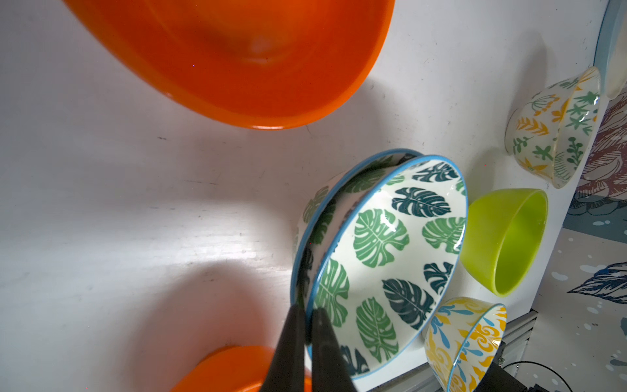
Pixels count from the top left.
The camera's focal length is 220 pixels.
Please find the distance between the lime green bowl at (506, 223) and the gripper's fingertips. Tell me briefly.
Answer: It measures 210 mm.
what sideways move puts the gripper in line with the yellow-floral bowl at (464, 332)? Tell me briefly.
Answer: Estimate: 163 mm right.
Tell me the distance between the camera and the yellow-floral bowl at (464, 332). Tell me briefly.
Answer: It's about 230 mm away.
How far forward until the jaws are level with the glossy orange round bowl at (262, 64)? Tell me briefly.
Answer: Close to 61 mm.
whats the distance to the top leaf bowl at (386, 268) from the gripper fingers
Tell me briefly.
Answer: approx 93 mm
Shift needed to aim at the glossy orange round bowl at (262, 64), excluding any forward motion? Tell me briefly.
Answer: Shift 24 mm left and 91 mm up.
